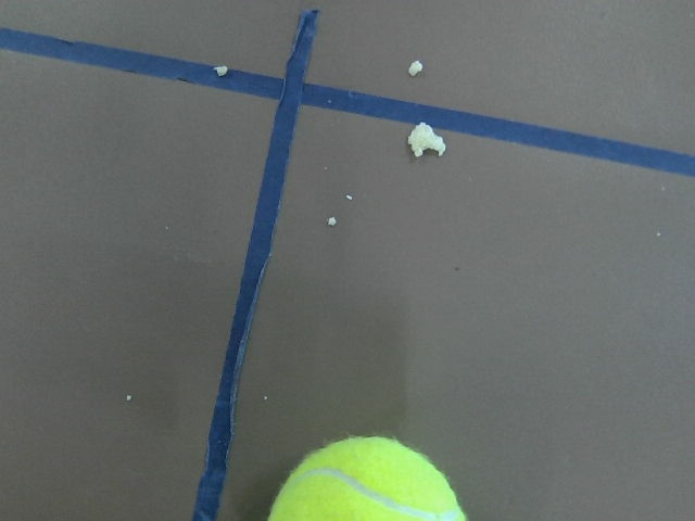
distance from camera to the spot at pixel <274, 484>?
approximately 206 mm

Range to the spot at pixel <396, 239>?
approximately 219 mm

Is the spot at pixel <150, 175> less than 400 mm out from the lens?
yes

What is the distance between the camera and the spot at pixel <393, 274>?
approximately 218 mm

please estimate depth for the spot at pixel <521, 402>
approximately 213 mm

